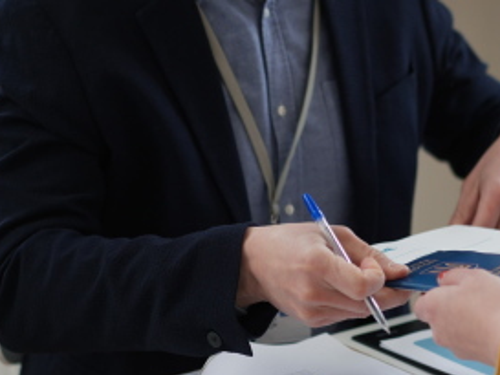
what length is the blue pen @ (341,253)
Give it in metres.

0.14

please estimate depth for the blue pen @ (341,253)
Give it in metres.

1.74

